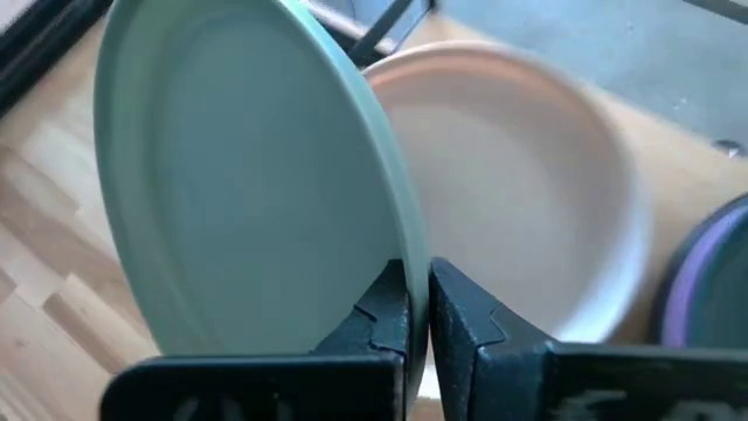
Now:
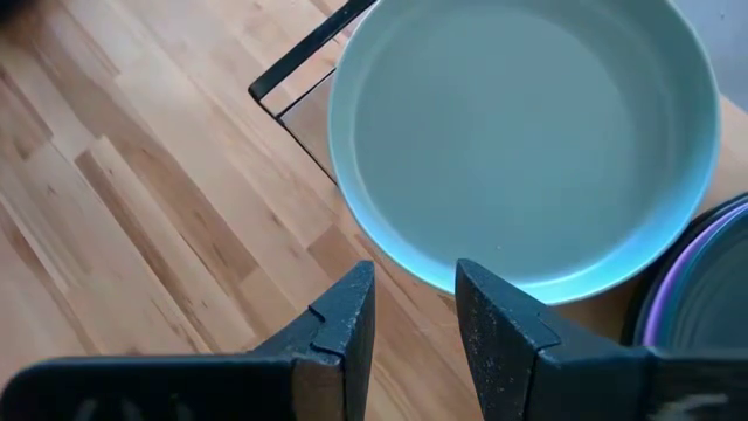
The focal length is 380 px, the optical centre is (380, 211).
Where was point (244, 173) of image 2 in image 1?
hidden
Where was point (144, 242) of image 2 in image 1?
hidden
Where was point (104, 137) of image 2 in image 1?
[72, 275]
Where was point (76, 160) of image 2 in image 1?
[44, 306]
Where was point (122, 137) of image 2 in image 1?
[90, 271]
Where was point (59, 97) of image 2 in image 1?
[18, 245]
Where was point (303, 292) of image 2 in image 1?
hidden
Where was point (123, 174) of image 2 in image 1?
[97, 310]
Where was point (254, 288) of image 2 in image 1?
hidden
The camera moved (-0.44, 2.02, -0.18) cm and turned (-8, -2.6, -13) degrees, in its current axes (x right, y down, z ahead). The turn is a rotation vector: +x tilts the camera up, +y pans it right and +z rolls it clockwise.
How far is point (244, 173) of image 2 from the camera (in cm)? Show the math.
Match in image 1: hidden, so can't triangulate
Depth by eye: about 39.0 cm
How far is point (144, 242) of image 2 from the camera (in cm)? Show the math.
Match in image 1: hidden, so can't triangulate
Depth by eye: about 38.8 cm
